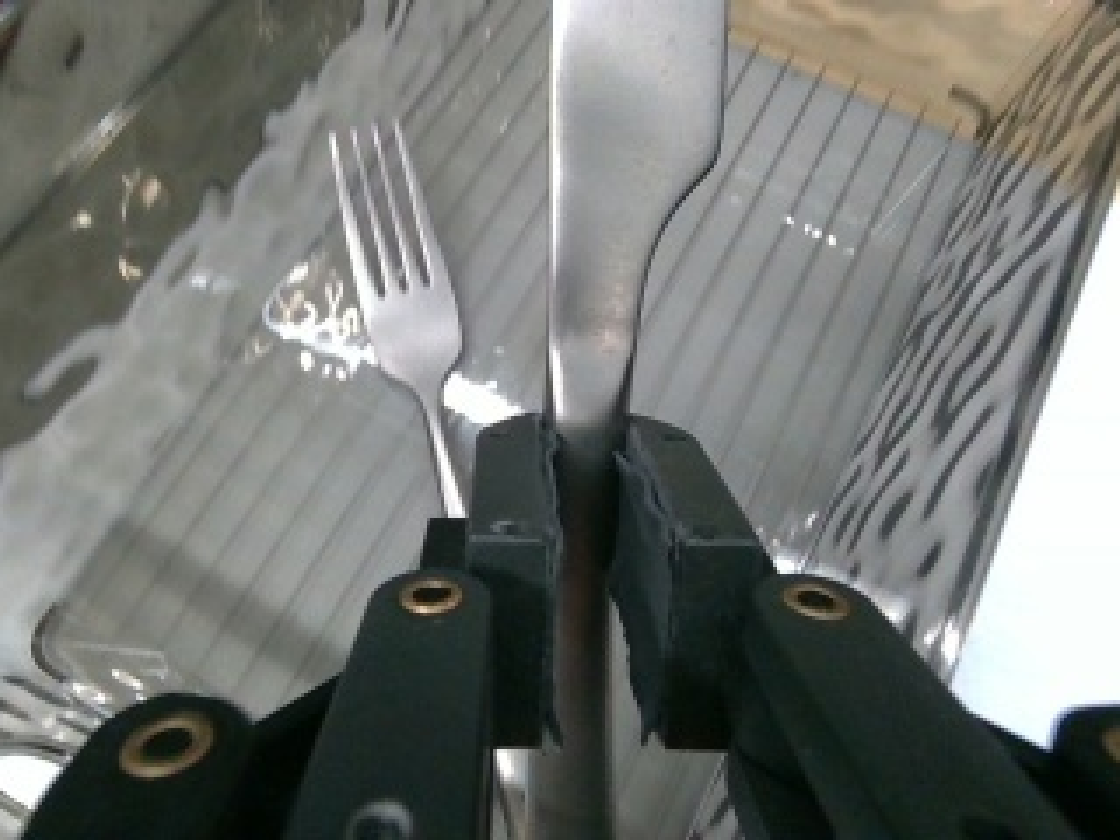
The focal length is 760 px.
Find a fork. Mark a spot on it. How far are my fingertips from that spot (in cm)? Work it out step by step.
Where the fingertips would meet: at (562, 478), depth ~ 11.2 cm
Fork: at (407, 306), depth ~ 19.9 cm
Ahead = object depth - fingertip depth = 19.9 - 11.2 = 8.7 cm
Right of the fingertips ~ -3.3 cm
Down from the fingertips ~ -3.9 cm
Straight-line distance = sqrt(ahead**2 + right**2 + down**2) = sqrt(8.7**2 + (-3.3)**2 + (-3.9)**2) = 10.1 cm
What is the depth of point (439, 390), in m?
0.192
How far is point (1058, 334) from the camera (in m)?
0.115
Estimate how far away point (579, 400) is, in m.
0.087
